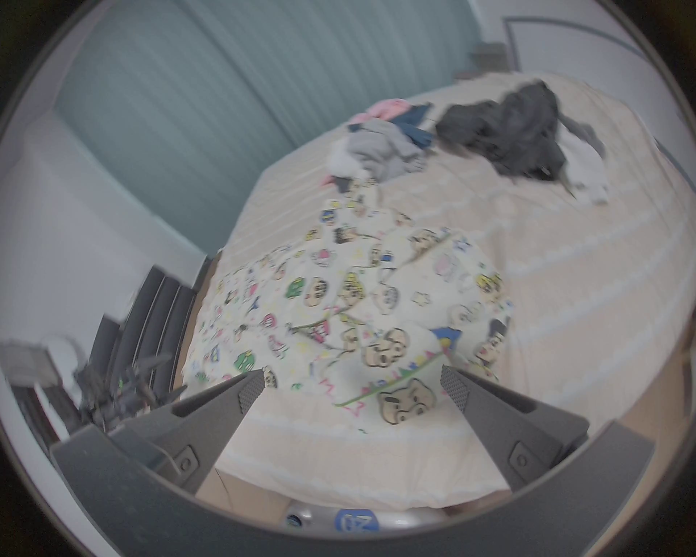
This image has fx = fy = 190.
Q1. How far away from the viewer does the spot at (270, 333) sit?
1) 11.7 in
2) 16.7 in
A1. 1

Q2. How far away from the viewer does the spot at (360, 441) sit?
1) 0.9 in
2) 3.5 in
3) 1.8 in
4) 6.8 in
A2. 4

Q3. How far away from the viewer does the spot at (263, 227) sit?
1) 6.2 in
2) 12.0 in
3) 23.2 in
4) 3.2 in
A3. 3

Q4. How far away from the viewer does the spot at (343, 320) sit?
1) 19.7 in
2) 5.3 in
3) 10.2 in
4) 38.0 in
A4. 3

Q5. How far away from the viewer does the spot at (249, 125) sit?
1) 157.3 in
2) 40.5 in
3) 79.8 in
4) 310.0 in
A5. 2

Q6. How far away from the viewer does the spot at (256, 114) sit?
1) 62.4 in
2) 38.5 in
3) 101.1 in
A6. 2

